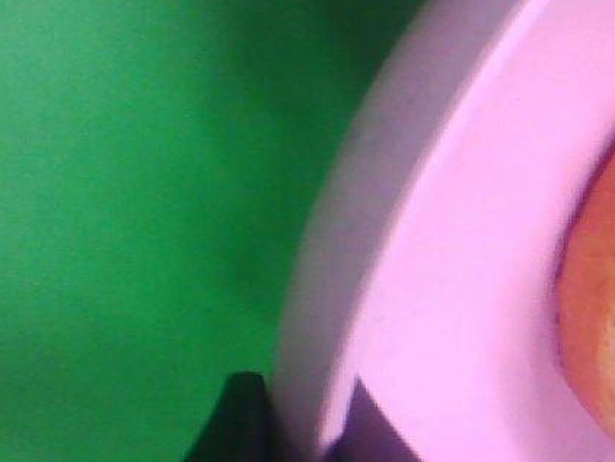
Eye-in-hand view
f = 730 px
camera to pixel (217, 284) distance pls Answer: 9.1in
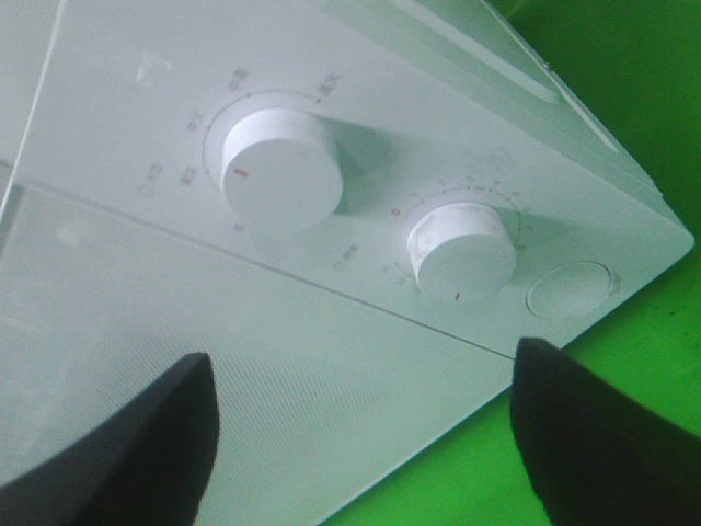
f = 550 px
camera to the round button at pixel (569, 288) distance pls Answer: 8.7in
